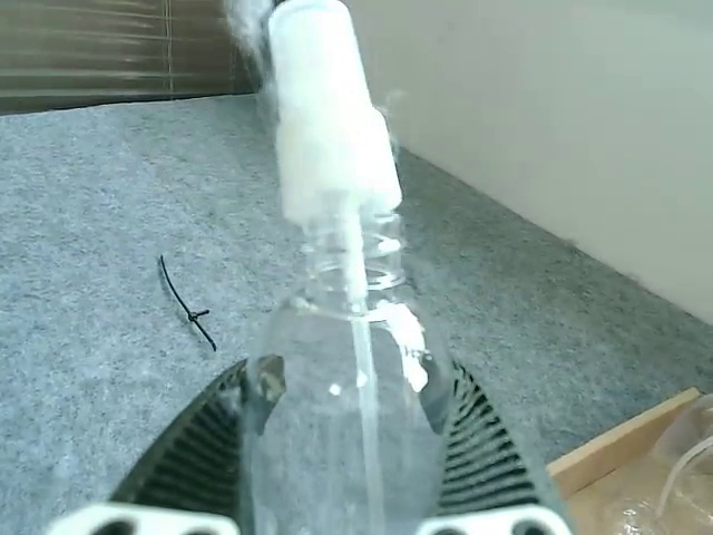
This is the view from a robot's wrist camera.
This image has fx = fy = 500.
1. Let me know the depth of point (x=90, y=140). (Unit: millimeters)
About 503 mm
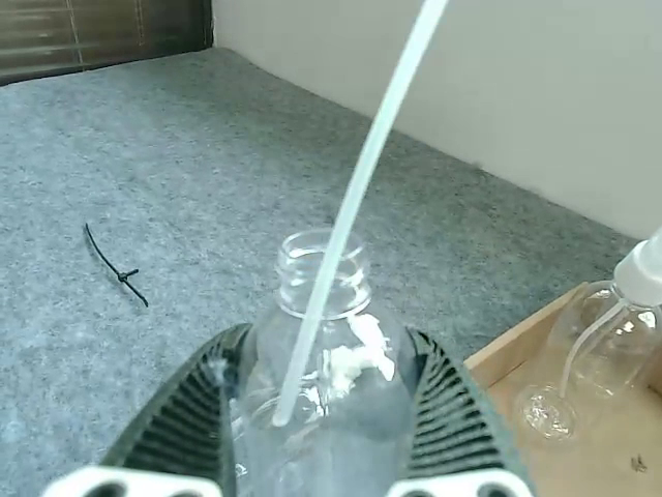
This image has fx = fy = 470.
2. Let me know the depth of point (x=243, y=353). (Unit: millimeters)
About 110 mm
